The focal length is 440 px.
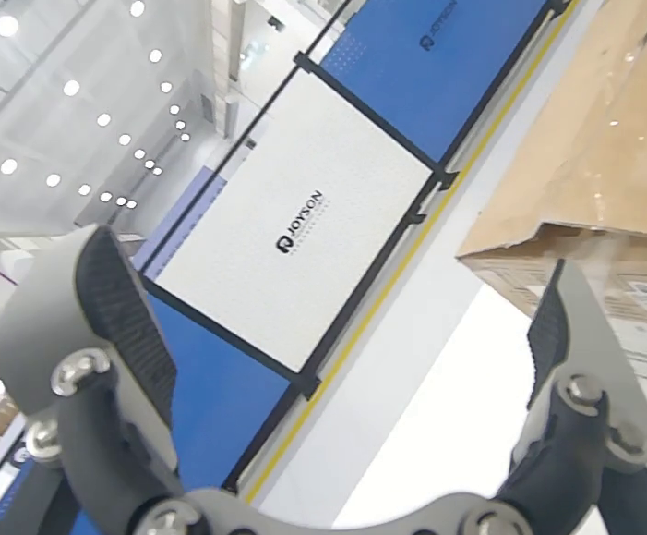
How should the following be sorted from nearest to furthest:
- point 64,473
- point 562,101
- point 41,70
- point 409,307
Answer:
point 64,473
point 562,101
point 409,307
point 41,70

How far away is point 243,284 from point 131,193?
4661mm

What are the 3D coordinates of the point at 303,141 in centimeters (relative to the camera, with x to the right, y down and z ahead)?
(-11.1, -70.7, 244.8)

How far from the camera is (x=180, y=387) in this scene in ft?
7.970

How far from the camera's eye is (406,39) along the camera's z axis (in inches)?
98.10

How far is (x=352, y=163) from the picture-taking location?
2521mm

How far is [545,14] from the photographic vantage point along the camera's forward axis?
266.8 centimetres

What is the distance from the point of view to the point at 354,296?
260.0 centimetres

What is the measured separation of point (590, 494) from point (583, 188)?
19.3 centimetres

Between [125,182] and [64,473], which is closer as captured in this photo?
[64,473]

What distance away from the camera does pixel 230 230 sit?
241.3 cm

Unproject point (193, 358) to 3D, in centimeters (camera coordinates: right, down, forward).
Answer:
(-70.2, 49.5, 242.9)

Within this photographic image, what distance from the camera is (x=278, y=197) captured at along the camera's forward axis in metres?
2.451

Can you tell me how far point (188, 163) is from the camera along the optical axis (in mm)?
6382

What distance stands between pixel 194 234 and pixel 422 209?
136.0 centimetres

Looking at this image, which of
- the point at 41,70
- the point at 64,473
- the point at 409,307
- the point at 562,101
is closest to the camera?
the point at 64,473

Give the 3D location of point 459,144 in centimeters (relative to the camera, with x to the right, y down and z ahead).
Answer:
(84.0, -75.9, 266.3)

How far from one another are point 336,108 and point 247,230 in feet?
2.808

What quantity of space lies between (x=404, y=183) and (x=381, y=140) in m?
0.287

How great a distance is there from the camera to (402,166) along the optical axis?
8.503ft

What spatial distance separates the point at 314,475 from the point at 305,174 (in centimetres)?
152.4

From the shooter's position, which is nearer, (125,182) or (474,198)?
(474,198)

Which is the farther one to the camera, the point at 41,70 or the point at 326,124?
the point at 41,70
